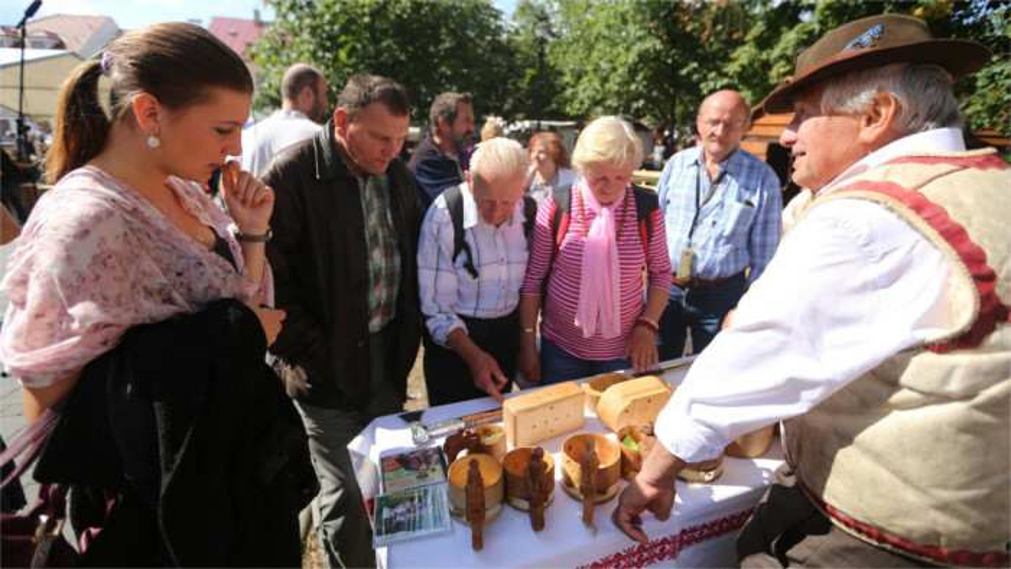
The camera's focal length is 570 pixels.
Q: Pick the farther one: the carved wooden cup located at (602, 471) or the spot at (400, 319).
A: The spot at (400, 319).
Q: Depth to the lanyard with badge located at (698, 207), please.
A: 2.17 m.
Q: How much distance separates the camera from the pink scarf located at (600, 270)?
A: 1.58 m.
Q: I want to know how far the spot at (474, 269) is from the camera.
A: 1.54 m.
